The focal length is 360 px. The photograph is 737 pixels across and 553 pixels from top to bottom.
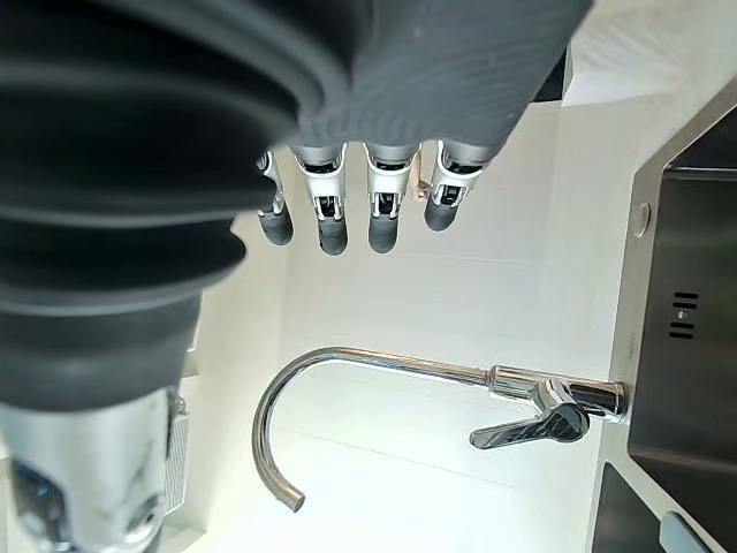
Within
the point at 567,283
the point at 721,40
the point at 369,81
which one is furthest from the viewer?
the point at 567,283

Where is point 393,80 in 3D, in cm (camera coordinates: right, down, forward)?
(0.8, -4.0, 6.8)

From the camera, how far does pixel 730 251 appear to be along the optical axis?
35.5 centimetres

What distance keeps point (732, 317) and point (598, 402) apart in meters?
0.15

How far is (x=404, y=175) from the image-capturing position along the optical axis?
140 mm

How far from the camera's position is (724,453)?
34.3 centimetres

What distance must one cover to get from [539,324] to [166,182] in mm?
1051

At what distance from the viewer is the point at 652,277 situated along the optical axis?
379 millimetres

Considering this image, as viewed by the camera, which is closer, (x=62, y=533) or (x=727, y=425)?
(x=62, y=533)

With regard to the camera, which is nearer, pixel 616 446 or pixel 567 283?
pixel 616 446

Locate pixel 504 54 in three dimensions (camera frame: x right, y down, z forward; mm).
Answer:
(28, -43, 66)

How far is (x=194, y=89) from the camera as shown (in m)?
0.05

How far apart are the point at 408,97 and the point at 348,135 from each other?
18mm

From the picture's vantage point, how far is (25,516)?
5.7cm

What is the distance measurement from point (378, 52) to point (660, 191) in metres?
0.46

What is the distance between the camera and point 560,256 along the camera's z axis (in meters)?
0.93

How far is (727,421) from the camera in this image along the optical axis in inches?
13.64

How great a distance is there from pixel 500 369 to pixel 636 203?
0.25 m

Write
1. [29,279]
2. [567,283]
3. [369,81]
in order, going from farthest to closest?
[567,283]
[369,81]
[29,279]

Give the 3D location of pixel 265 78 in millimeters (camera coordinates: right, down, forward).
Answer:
(-13, -32, 53)

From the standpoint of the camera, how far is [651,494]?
0.32 m

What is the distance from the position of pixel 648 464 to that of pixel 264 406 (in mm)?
428
